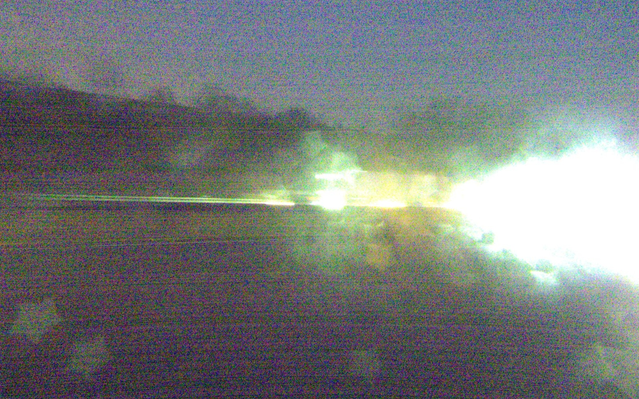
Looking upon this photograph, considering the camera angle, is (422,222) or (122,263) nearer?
(122,263)

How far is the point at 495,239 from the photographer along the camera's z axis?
13.8 m

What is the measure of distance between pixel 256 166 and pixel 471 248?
34.6 metres

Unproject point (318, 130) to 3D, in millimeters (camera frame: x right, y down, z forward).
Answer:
(-137, -9948, 56544)

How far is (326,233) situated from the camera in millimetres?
15782

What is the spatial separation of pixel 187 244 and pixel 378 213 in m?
9.47

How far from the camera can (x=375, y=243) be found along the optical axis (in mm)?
11803

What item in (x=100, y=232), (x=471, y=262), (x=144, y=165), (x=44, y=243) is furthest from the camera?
(x=144, y=165)

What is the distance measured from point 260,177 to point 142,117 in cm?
1373

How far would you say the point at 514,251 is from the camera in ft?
35.9

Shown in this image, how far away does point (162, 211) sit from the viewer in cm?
1274

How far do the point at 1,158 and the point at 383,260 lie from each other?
120 feet

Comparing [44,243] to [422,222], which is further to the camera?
[422,222]

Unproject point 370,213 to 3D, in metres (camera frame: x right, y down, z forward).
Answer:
(2.33, 0.60, 17.39)

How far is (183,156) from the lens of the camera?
40.2 meters

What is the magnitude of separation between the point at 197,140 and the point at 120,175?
30.5 feet

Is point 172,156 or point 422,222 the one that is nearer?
point 422,222

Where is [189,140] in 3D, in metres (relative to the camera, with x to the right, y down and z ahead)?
(-14.45, -6.36, 41.67)

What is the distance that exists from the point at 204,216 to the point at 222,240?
1.98 m

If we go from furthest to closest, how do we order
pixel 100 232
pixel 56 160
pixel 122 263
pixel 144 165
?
1. pixel 144 165
2. pixel 56 160
3. pixel 100 232
4. pixel 122 263

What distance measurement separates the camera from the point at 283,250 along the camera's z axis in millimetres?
10016

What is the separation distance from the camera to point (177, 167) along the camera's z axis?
4025 cm

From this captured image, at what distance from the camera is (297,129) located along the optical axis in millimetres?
54427
